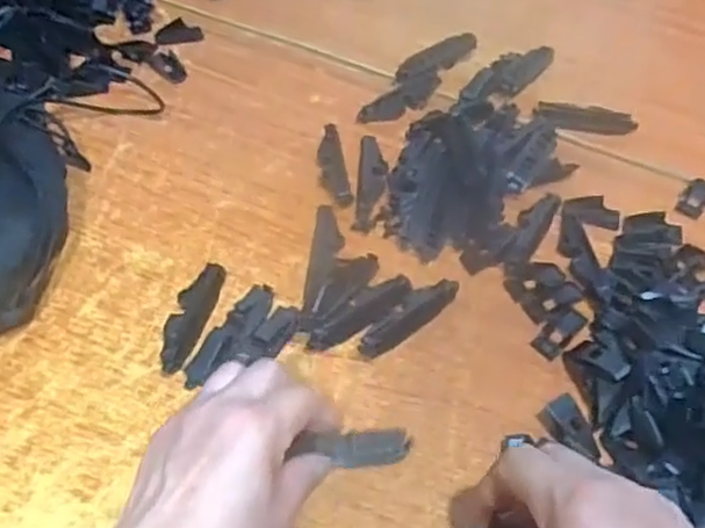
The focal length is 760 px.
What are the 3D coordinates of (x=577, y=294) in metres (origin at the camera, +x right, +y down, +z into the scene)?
(0.153, 0.020, 0.509)

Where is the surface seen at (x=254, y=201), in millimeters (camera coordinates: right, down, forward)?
(-73, -47, 566)

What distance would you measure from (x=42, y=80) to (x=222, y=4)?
189mm

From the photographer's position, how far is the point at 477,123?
23.21 inches

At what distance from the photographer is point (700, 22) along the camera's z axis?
712 mm

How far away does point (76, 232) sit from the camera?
53.3 cm

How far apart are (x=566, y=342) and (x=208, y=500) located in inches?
10.05

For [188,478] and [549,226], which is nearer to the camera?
[188,478]

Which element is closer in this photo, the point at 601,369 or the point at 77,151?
the point at 601,369

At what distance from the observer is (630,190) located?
569 millimetres

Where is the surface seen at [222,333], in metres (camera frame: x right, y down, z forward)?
(-0.080, 0.043, 0.471)

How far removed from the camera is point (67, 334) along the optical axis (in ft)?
1.585

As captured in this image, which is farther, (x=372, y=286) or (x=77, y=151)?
(x=77, y=151)

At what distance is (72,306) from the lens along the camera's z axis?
496 mm

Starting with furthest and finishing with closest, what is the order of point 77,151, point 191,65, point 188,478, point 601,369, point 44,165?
point 191,65, point 77,151, point 44,165, point 601,369, point 188,478

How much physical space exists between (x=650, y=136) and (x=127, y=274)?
42.0cm

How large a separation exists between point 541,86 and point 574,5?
121mm

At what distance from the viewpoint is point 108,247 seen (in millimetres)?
528

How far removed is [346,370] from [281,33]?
0.367m

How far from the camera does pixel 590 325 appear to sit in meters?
0.490

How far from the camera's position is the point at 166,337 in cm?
46.9

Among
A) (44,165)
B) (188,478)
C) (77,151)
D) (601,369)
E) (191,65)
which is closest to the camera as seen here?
(188,478)

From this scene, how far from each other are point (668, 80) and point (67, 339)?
1.777 ft
